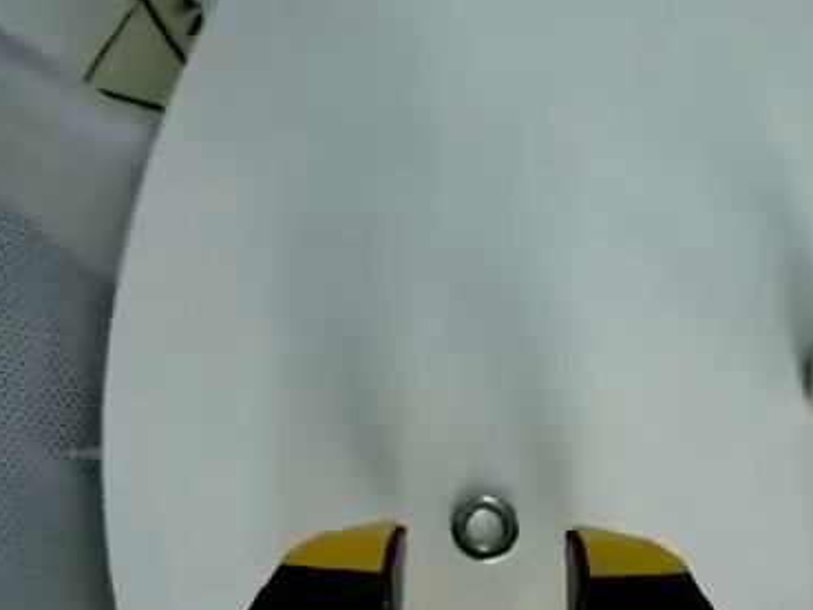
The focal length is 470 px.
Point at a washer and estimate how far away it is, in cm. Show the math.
Pixel: (484, 527)
Opposite edges: (451, 526), (518, 526)
Size in pixels = 518 - 451 = 67 px
Physical size ≈ 1.9 cm
Distance from the camera = focal length · physical size / size in pixels = 470 · 1.9 / 67 = 13.3 cm
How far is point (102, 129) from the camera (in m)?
0.17
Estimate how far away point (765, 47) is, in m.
0.19
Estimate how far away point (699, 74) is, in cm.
18.1
